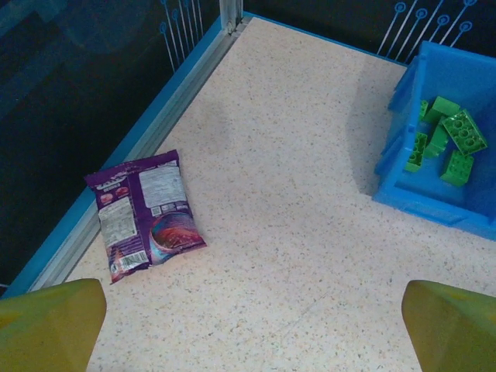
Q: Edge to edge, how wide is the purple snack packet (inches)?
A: 4.7 inches
